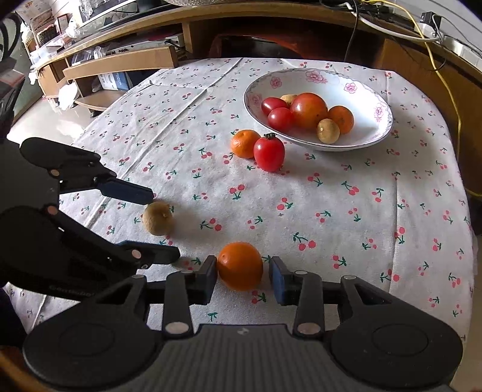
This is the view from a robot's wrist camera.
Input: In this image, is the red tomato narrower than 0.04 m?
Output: yep
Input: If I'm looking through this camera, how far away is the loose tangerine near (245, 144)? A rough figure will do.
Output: 0.21 m
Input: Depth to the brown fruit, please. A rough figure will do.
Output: 0.18 m
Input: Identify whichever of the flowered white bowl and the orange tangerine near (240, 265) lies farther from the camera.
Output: the flowered white bowl
